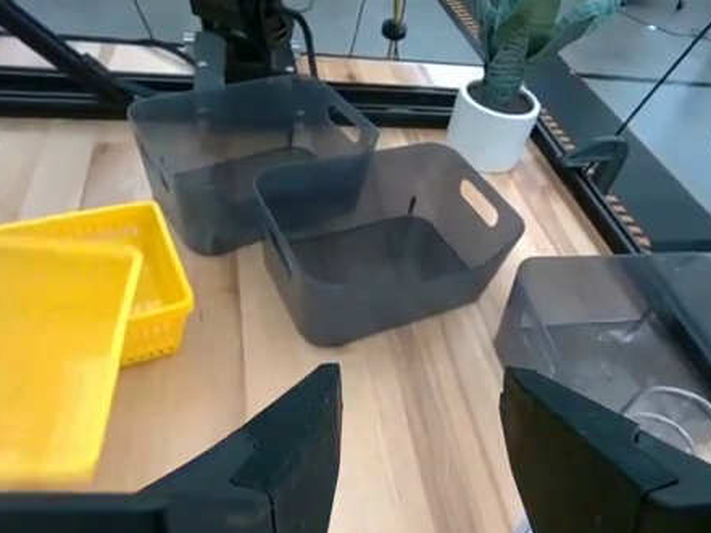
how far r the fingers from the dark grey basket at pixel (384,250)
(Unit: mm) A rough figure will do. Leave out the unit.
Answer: 395
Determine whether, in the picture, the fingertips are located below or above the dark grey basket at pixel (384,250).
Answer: below
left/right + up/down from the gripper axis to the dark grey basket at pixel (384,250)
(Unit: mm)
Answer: 7 left and 82 down
